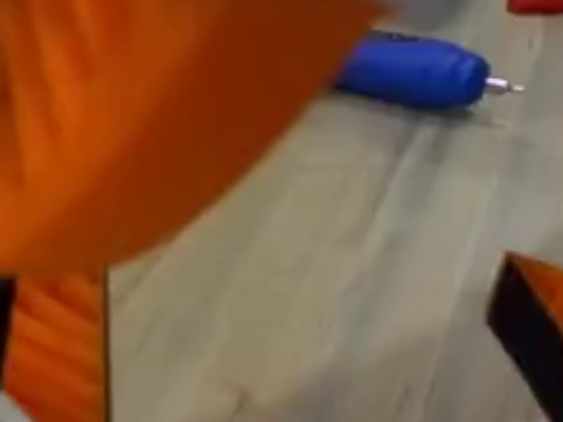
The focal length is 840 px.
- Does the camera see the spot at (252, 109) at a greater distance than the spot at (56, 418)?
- No
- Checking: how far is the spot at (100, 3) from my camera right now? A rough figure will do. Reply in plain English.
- 9 centimetres or so.
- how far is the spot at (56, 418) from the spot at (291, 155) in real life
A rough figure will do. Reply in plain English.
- ~43 centimetres
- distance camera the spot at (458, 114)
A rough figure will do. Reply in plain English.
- The depth is 63 centimetres.
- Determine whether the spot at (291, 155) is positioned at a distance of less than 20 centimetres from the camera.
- No
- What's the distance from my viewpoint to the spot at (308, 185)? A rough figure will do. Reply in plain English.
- Around 53 centimetres.
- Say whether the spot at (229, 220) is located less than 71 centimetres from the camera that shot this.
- Yes
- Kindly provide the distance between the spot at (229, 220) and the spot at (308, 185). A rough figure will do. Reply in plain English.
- Just about 6 centimetres.
